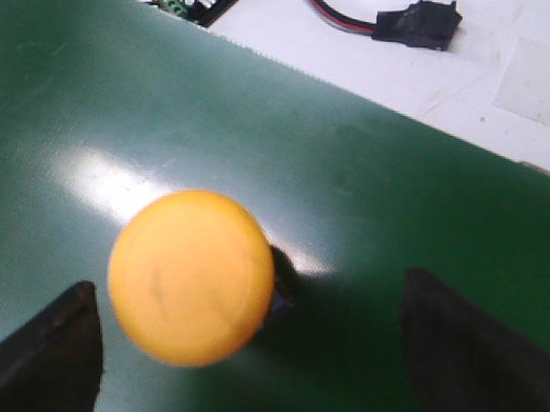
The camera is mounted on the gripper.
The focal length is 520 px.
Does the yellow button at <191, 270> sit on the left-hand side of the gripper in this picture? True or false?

true

